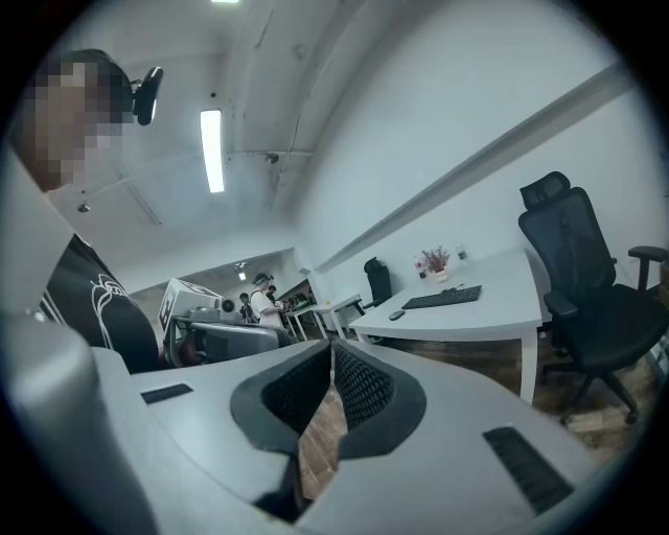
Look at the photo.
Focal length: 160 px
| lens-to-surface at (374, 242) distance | 198 cm. |
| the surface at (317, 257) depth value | 313 cm. |
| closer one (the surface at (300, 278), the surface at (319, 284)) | The surface at (319, 284). |
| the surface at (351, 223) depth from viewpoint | 202 cm. |
